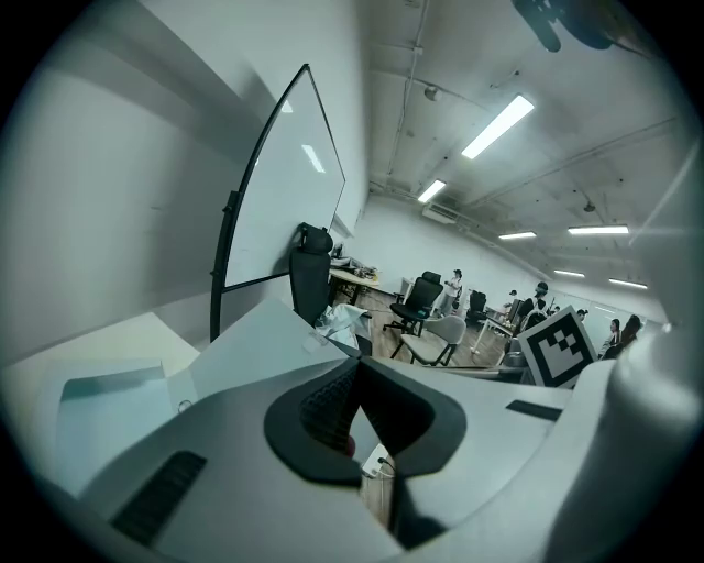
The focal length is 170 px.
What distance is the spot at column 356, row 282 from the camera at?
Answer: The camera is 81.5 inches from the spot at column 356, row 282.
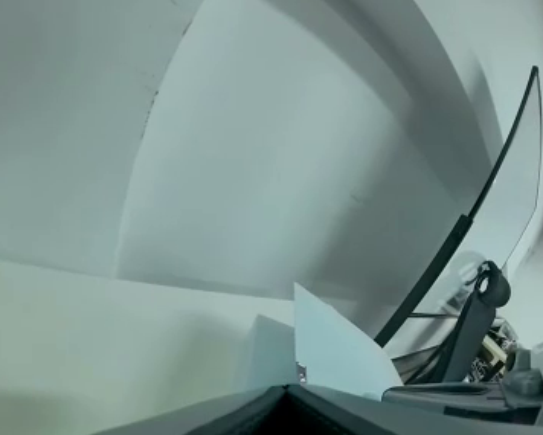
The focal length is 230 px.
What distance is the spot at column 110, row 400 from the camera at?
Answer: The camera is 5.8 inches from the spot at column 110, row 400.
